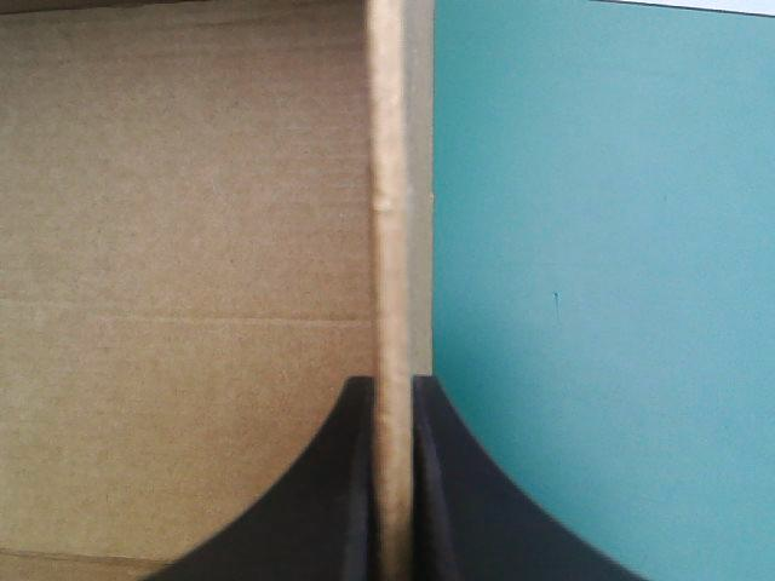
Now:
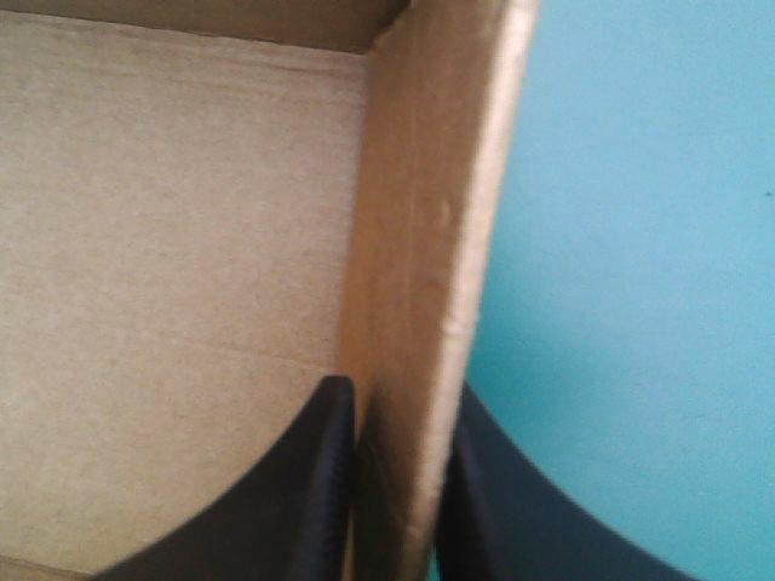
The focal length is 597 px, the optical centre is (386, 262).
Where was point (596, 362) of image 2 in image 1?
[473, 364]
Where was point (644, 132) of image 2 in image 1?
[504, 259]
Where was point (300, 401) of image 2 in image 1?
[329, 365]
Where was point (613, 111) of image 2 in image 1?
[491, 249]
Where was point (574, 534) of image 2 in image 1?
on the gripper
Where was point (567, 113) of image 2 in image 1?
[471, 248]
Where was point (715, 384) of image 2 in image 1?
[529, 380]
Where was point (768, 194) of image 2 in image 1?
[558, 292]
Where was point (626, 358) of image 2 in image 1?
[488, 364]
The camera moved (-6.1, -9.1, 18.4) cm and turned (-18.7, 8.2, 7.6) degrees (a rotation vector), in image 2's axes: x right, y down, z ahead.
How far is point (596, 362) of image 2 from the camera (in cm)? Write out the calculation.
Same point in image 1: (473, 364)
Lens distortion: small
Without the rotation = (473, 364) rotated by (18.7, -8.2, -7.6) degrees = (386, 161)
Shift in x = 386 - 596 = -210 px
Pixels from centre = 386 - 386 = 0 px
Depth = (focal length · move right - pixels from centre · move ahead) / shift = (597 · (-6.1) - 0 · 18.4) / (-210) = (-3641.7 - 0) / (-210) = -3641.7 / (-210) = 17.3 cm
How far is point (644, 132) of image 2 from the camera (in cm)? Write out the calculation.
Same point in image 1: (504, 259)
Lens distortion: small
Without the rotation = (504, 259) rotated by (18.7, -8.2, -7.6) degrees = (406, 48)
Shift in x = 406 - 644 = -238 px
Pixels from centre = 406 - 386 = 20 px
Depth = (focal length · move right - pixels from centre · move ahead) / shift = (597 · (-6.1) - 20 · 18.4) / (-238) = (-3641.7 - 368) / (-238) = -4009.7 / (-238) = 16.8 cm
